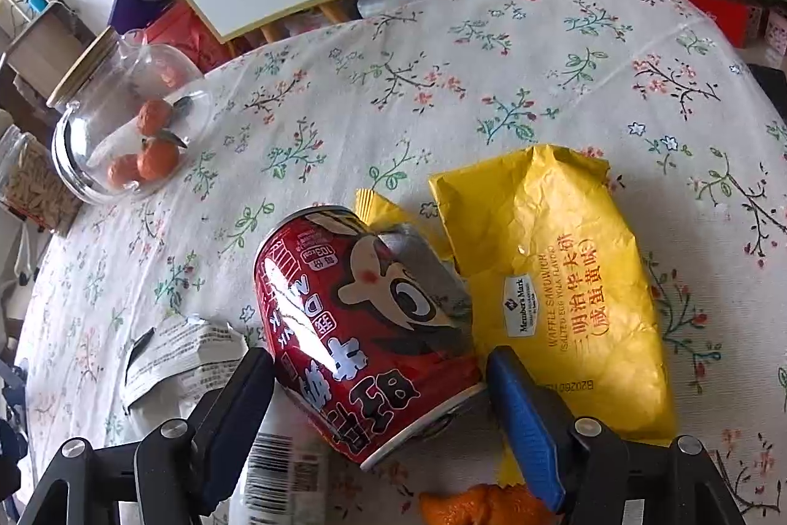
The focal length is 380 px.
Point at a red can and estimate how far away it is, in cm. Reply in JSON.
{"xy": [364, 349], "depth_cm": 10.0}
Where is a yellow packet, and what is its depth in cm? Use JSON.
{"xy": [548, 257], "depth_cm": 12.7}
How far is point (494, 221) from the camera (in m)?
0.138
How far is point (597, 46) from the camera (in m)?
0.174
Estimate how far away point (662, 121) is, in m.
0.141
